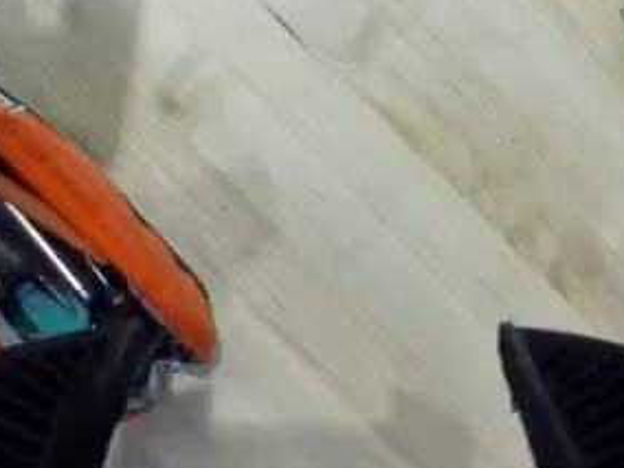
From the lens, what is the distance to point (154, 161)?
1.491ft

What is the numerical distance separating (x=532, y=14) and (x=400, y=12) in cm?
8.6

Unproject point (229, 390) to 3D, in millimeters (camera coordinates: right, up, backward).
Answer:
(-45, -86, -439)

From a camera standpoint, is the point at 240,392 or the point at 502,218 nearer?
the point at 240,392

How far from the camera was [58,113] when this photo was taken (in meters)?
0.450

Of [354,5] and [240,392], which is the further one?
[354,5]

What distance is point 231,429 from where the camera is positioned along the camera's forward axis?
435 mm

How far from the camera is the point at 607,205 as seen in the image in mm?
497

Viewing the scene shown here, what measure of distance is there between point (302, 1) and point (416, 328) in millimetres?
206

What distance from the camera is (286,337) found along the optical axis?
0.449 meters

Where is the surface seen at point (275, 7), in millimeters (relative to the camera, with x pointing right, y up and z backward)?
(-21, 134, -483)

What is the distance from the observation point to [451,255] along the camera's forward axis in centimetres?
47.4

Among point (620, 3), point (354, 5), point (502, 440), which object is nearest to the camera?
point (502, 440)

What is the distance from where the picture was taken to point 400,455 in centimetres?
44.8

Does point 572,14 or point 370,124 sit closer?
point 370,124

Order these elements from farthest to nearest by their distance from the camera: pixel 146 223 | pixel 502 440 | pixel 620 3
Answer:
pixel 620 3 → pixel 502 440 → pixel 146 223

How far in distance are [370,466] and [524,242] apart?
6.36 inches

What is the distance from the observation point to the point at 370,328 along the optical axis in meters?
0.458

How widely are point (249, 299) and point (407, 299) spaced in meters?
0.092

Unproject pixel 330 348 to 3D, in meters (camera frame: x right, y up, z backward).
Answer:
(0.011, -0.065, -0.452)

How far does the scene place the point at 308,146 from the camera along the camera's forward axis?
0.471 metres

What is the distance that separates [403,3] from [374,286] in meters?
0.176

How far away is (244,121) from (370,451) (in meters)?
0.201
